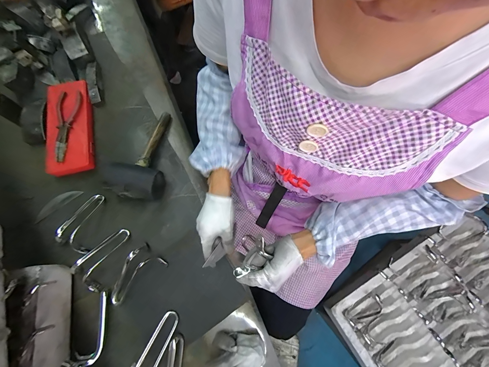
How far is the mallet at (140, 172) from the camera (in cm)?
54.0
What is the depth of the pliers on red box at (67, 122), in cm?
56.8
